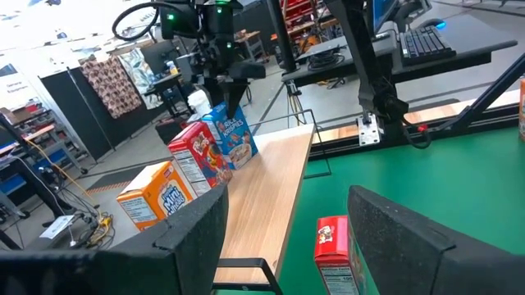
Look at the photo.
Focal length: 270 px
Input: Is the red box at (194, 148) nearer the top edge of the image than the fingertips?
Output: yes
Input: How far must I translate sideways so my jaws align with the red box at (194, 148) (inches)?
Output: left: 5.0
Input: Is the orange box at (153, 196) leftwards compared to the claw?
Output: yes
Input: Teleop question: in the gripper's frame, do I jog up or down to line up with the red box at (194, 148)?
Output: down
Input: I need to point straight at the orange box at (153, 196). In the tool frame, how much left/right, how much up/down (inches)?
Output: left: 5.8, down: 4.2
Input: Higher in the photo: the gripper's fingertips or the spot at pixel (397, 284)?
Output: the gripper's fingertips
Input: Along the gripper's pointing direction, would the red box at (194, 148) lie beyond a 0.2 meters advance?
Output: yes
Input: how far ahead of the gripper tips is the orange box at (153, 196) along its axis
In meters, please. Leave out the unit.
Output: 0.187
